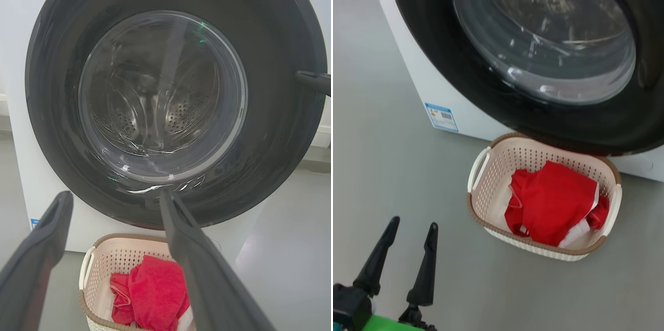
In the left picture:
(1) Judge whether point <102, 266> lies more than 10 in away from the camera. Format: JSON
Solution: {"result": true}
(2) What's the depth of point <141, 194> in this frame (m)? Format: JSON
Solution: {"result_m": 0.494}
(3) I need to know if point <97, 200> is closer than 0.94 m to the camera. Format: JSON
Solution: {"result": true}
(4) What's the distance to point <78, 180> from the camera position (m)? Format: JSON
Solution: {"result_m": 0.459}
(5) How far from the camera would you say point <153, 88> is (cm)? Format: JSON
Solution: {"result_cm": 44.7}
